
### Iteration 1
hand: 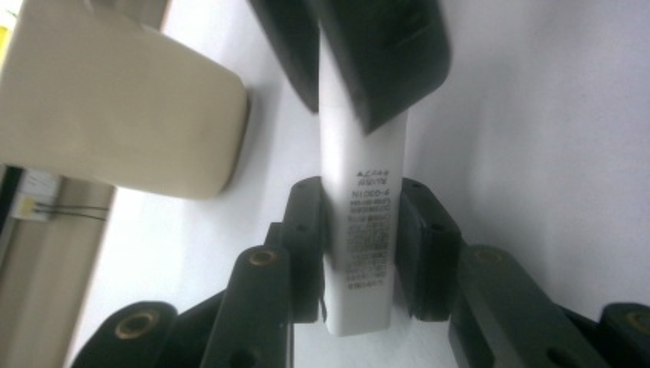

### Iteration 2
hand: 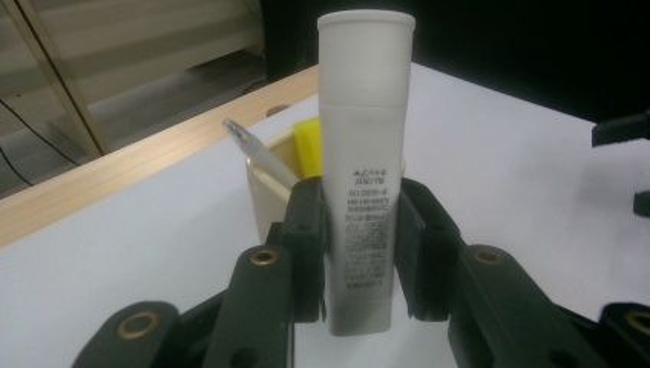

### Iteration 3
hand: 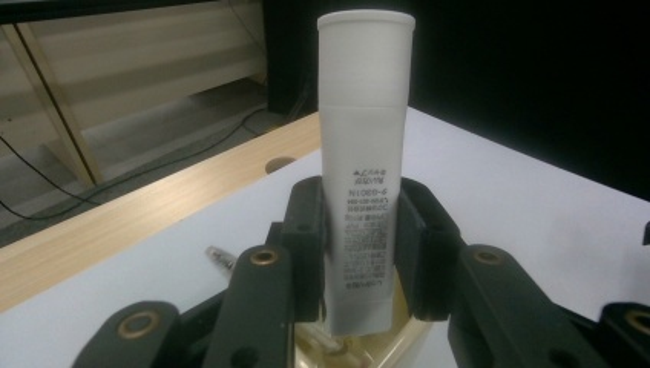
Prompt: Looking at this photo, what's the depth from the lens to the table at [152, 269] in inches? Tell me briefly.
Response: About 11.3 in from the camera.

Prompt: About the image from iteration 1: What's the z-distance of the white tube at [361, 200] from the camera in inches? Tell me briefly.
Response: Around 3.5 in.

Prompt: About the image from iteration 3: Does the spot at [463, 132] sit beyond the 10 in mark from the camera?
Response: yes

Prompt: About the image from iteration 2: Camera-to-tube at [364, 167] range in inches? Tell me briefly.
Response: I'd say 3.5 in.

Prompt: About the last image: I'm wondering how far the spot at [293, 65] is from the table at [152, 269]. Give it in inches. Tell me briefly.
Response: Looks like 52.9 in.

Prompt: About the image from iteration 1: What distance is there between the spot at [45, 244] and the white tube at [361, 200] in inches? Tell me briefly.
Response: That's roughly 60.3 in.

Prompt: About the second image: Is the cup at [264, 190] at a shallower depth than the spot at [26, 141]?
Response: yes

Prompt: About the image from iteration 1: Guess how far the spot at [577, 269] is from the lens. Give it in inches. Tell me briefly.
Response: The depth is 3.4 in.

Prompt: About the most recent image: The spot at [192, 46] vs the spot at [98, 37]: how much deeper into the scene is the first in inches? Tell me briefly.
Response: The gap is 11.1 in.

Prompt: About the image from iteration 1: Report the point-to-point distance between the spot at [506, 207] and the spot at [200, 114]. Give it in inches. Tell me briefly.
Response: Around 6.0 in, point to point.

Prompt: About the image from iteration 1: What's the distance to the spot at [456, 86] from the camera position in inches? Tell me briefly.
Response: Approximately 4.6 in.

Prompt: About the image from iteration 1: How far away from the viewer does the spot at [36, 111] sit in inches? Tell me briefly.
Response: 5.1 in, roughly.

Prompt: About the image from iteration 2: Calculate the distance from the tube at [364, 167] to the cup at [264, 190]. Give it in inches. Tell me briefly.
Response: They're about 4.6 in apart.

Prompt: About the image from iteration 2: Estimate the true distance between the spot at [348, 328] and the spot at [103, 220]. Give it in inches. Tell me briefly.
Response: Approximately 11.6 in.

